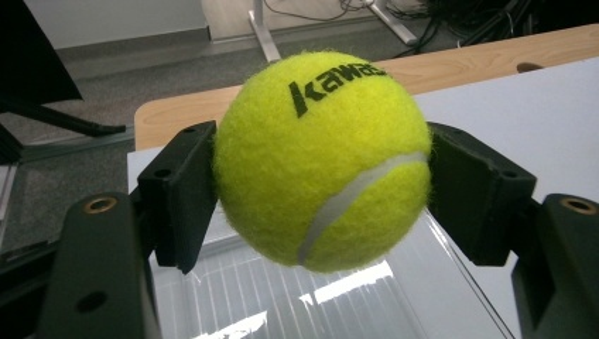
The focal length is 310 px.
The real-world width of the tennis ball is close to 5.2 cm.
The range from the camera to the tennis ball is 6.2 cm.
